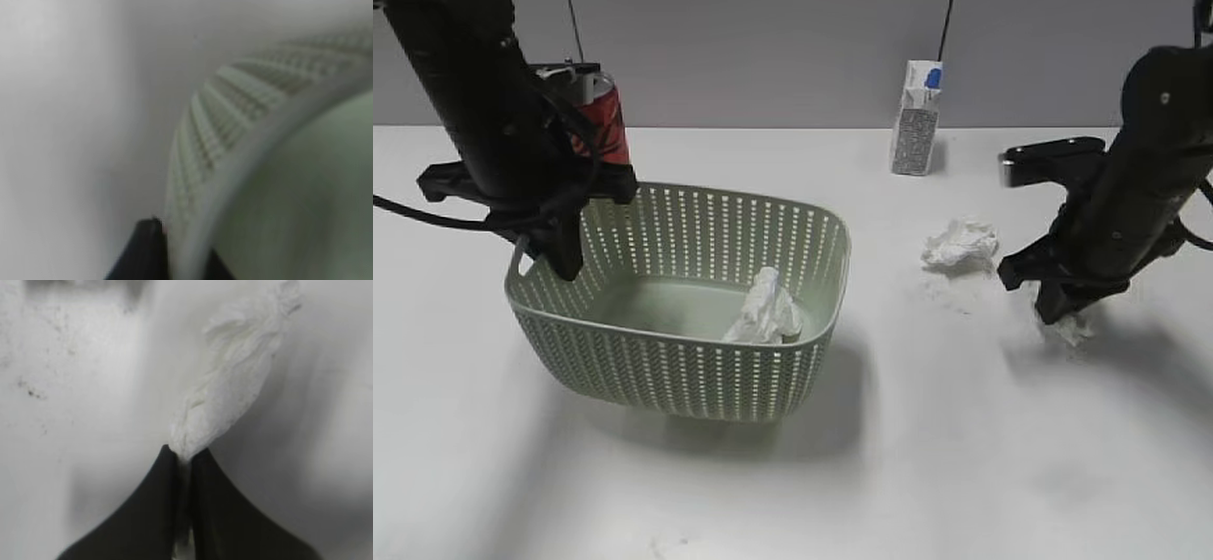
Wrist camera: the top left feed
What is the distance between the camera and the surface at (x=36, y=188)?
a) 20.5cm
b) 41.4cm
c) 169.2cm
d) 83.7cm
a
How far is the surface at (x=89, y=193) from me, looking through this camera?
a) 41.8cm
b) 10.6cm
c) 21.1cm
c
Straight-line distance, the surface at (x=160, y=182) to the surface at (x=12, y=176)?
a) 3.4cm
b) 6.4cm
b
